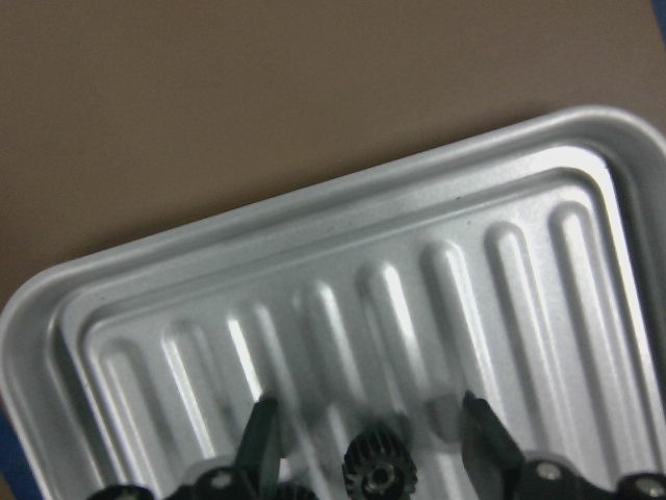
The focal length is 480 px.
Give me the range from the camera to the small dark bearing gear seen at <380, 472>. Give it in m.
0.15 m
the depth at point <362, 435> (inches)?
6 in
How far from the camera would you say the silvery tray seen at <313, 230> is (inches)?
6 in
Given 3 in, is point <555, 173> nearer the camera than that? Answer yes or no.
No
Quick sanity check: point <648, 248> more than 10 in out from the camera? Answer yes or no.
No
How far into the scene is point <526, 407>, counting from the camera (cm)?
15 cm
